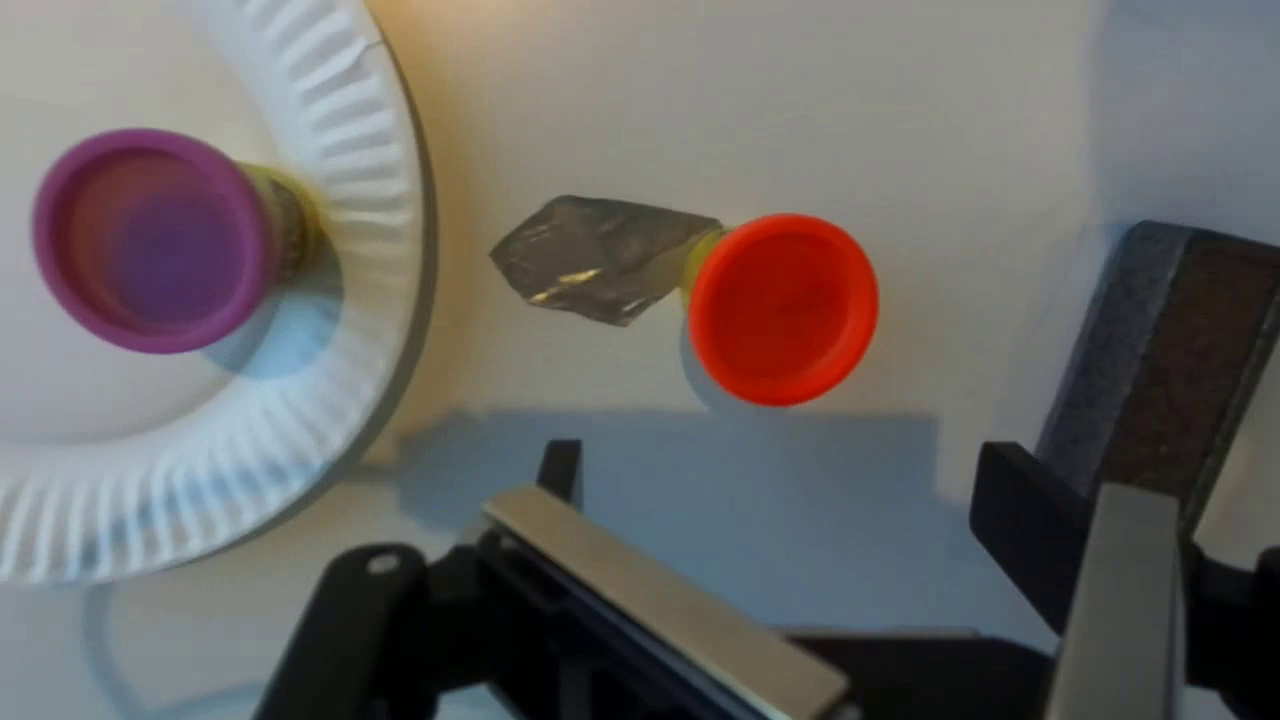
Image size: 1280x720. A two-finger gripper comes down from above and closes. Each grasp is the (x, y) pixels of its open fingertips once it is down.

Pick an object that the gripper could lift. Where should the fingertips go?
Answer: [[692, 399], [822, 188]]

